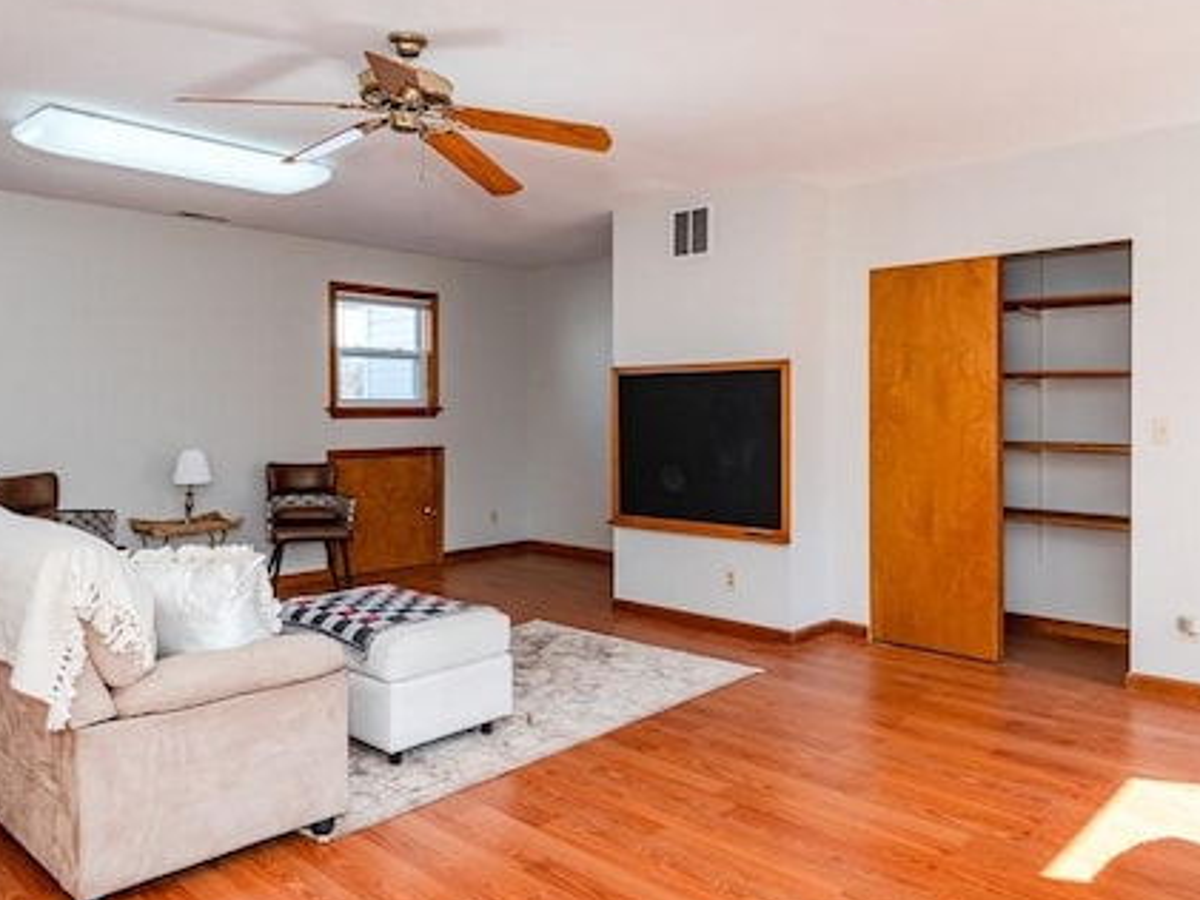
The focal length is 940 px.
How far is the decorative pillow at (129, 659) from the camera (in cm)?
236.9
